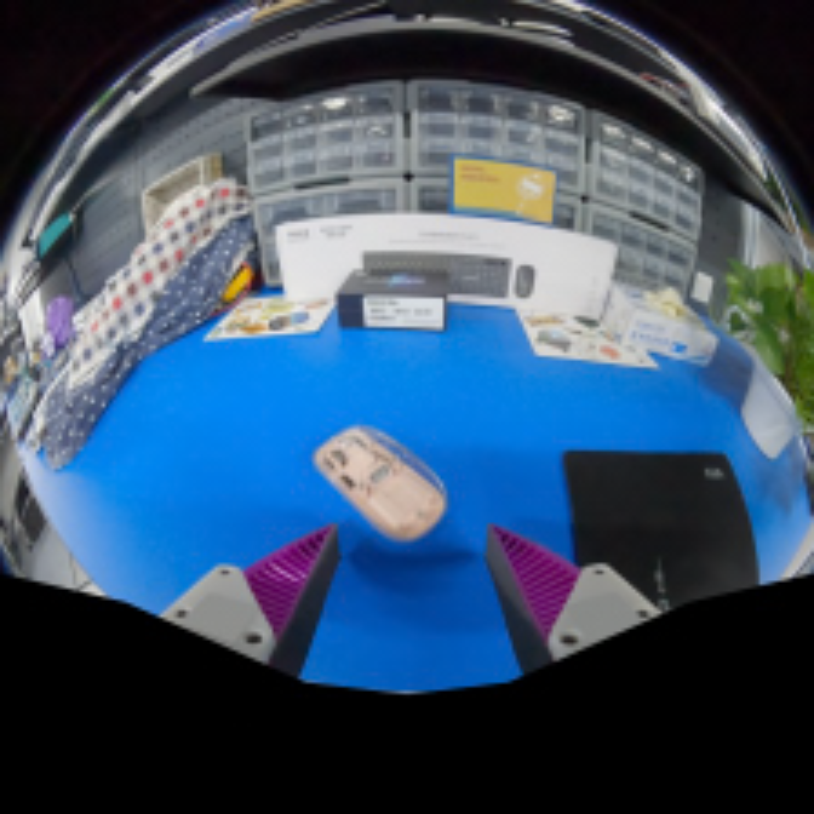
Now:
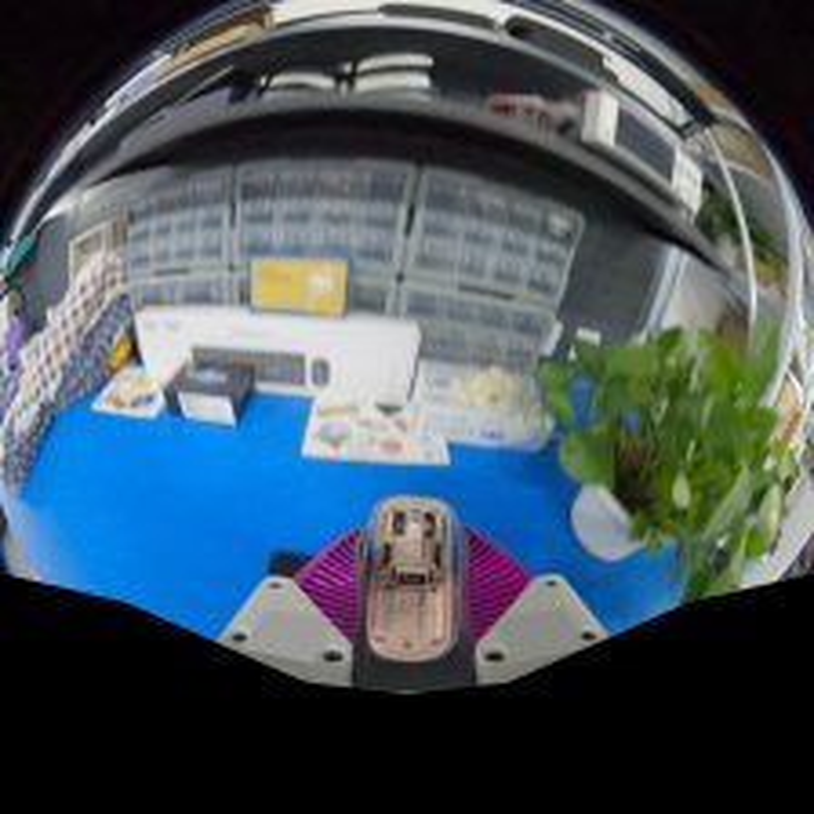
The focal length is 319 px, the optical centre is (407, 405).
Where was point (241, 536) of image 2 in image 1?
[512, 440]
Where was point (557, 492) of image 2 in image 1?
[729, 400]
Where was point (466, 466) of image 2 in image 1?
[670, 372]
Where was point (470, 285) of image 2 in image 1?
[638, 213]
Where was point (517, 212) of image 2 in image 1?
[661, 158]
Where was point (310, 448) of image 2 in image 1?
[541, 352]
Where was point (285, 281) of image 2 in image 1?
[492, 183]
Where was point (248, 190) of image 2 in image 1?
[424, 103]
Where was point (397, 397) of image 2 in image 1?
[594, 312]
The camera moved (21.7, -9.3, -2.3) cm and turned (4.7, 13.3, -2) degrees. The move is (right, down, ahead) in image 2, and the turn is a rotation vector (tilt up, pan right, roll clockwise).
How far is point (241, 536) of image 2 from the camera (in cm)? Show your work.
Match in image 1: (512, 440)
Lens distortion: too large to triangulate
Depth ≈ 30.6 cm
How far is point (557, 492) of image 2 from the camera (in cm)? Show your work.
Match in image 1: (729, 400)
Lens distortion: too large to triangulate
Depth ≈ 43.4 cm
